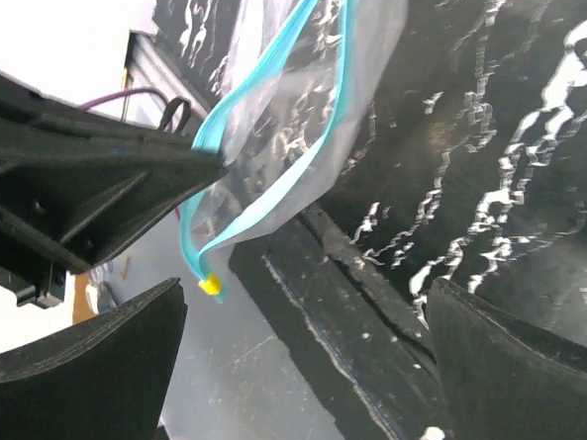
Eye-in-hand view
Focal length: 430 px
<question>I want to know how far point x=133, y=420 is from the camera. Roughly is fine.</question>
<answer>11 centimetres.</answer>
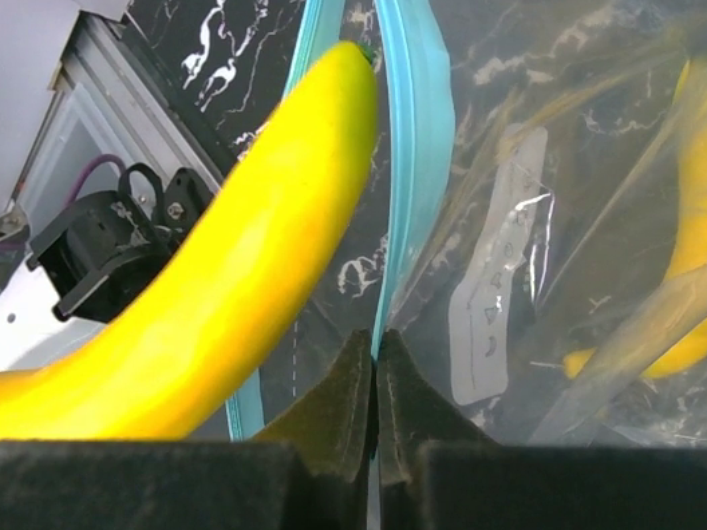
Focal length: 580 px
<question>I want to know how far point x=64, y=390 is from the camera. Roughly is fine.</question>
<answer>13 centimetres.</answer>
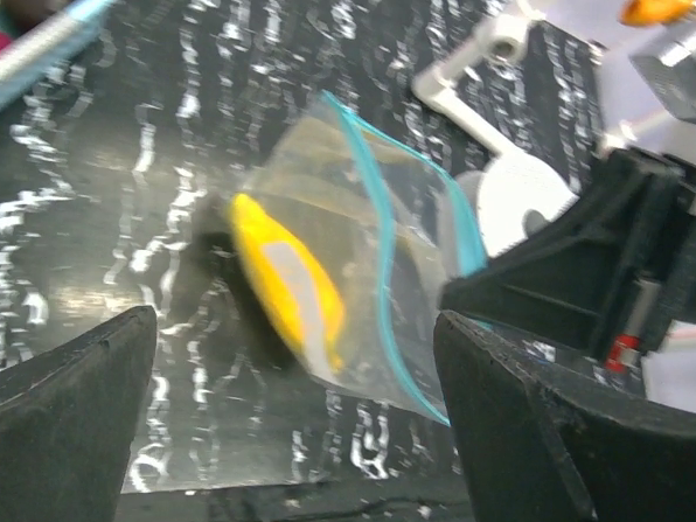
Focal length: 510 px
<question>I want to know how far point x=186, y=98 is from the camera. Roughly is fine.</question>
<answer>48 centimetres.</answer>
